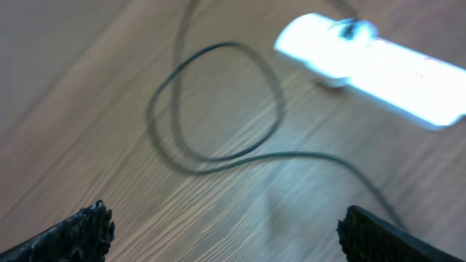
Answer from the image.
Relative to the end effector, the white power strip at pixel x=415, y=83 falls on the right.
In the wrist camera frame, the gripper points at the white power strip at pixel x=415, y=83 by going up.
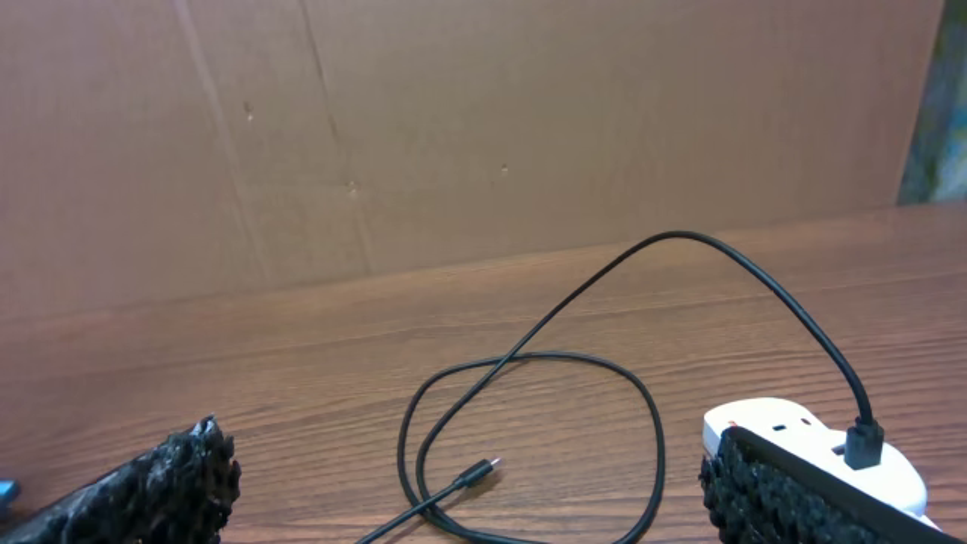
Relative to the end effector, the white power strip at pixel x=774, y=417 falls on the right.
